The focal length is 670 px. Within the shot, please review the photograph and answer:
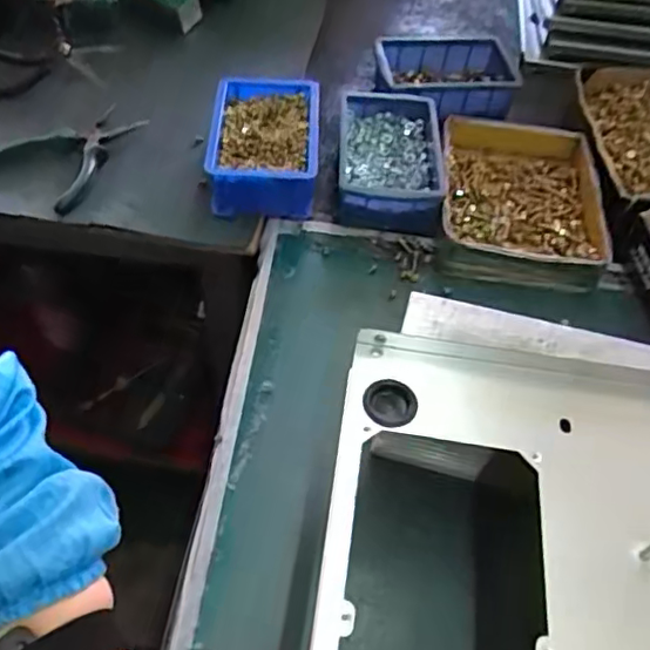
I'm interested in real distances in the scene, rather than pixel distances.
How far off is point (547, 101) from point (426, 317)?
45.0 cm

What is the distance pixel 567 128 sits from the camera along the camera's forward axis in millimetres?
679

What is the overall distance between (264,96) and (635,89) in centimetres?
40.4

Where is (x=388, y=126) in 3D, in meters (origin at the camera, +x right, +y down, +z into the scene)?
(0.065, -0.202, 0.673)

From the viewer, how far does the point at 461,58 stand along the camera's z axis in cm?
78.6

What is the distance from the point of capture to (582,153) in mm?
672

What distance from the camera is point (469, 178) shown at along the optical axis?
0.664 metres

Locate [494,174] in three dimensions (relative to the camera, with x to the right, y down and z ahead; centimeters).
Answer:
(17.0, -15.1, 67.0)

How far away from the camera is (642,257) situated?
1.922 ft

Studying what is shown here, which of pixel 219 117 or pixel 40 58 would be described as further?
pixel 40 58

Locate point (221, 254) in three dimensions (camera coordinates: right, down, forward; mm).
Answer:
(-97, -66, 616)

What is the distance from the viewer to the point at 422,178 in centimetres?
63.4

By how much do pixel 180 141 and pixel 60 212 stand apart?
5.87 inches

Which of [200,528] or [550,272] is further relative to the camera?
[550,272]

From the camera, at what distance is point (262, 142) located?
0.621 metres

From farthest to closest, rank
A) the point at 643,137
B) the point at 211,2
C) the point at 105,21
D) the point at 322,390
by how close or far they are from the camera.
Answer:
1. the point at 211,2
2. the point at 105,21
3. the point at 643,137
4. the point at 322,390

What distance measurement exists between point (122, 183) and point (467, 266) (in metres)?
0.339

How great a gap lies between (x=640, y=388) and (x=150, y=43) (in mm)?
663

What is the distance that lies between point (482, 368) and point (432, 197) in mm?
240

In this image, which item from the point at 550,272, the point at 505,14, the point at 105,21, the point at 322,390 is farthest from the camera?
the point at 505,14

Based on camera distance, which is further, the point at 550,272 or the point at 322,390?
the point at 550,272

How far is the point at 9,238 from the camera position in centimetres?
63.6

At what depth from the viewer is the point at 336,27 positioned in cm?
94.6
